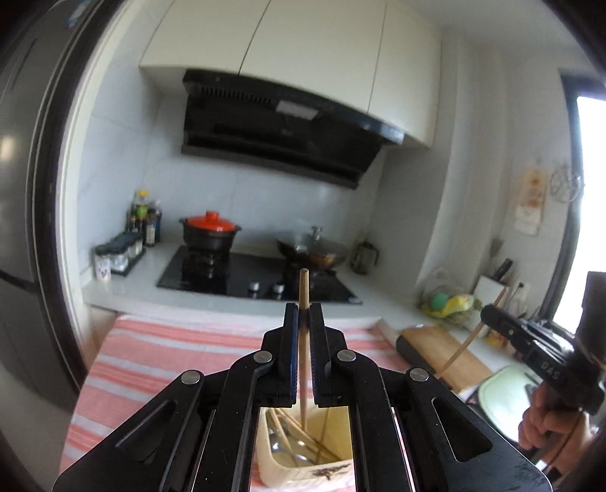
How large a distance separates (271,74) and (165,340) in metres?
0.866

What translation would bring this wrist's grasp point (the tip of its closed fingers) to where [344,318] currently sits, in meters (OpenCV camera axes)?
(0.145, 0.192, 0.614)

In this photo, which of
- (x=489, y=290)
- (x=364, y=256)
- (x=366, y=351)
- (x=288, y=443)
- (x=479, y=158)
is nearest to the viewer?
(x=288, y=443)

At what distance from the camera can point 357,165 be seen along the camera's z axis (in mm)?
1048

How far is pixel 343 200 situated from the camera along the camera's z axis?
49.10 inches

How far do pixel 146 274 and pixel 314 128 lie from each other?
864mm

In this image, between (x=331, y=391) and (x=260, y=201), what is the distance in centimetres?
111.6

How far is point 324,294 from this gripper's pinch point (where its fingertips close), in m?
0.778

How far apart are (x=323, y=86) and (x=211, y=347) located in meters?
0.900

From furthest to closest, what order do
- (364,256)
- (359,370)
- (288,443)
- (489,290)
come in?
(364,256) → (489,290) → (288,443) → (359,370)

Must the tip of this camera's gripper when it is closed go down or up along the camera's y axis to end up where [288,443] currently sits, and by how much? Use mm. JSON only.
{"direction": "down", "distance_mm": 255}

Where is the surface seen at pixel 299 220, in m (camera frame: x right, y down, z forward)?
(-0.007, -0.155, 1.210)

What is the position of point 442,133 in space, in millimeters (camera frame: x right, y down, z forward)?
(641, -527, 816)

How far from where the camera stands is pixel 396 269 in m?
1.060

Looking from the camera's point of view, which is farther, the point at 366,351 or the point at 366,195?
the point at 366,195

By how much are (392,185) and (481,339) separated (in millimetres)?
895

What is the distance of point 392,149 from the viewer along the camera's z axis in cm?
116.2

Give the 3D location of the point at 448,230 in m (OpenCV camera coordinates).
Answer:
(0.660, -0.091, 0.896)

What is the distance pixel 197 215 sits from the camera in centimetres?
104.7

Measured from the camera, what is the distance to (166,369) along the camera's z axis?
40.7 cm

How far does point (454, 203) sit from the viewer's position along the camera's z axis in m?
0.863

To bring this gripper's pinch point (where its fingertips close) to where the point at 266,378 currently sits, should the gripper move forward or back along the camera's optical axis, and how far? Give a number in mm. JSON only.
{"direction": "back", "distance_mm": 59}

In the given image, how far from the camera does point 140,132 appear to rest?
71.1 cm

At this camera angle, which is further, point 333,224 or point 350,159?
point 333,224

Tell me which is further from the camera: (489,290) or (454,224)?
(454,224)

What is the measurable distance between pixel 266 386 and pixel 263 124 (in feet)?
3.181

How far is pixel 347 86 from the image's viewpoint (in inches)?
27.46
